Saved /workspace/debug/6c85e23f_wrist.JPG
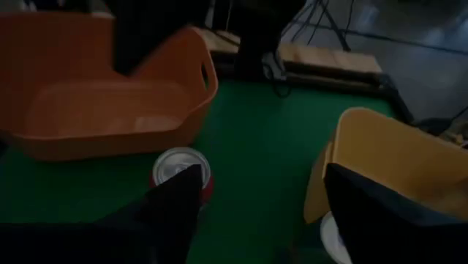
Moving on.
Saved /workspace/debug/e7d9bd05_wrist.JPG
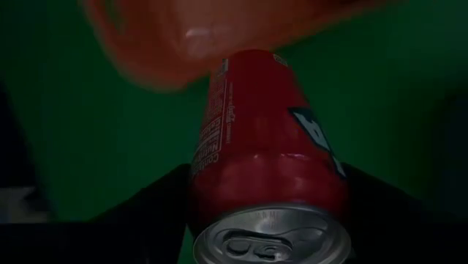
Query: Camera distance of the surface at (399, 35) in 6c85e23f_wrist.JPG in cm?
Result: Its depth is about 287.7 centimeters.
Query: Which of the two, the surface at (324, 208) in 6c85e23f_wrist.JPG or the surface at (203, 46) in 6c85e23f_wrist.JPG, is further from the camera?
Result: The surface at (203, 46) in 6c85e23f_wrist.JPG is the farther one.
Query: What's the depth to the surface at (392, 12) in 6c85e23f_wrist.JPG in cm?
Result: Roughly 327.3 centimeters.
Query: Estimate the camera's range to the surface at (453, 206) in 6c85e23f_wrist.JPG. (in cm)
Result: Roughly 31.4 centimeters.
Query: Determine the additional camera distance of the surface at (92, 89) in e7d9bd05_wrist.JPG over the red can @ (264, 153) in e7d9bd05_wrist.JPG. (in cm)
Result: The surface at (92, 89) in e7d9bd05_wrist.JPG sits 22.8 centimeters further back.
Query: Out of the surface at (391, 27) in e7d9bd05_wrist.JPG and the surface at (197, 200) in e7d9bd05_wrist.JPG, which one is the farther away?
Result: Probably the surface at (391, 27) in e7d9bd05_wrist.JPG.
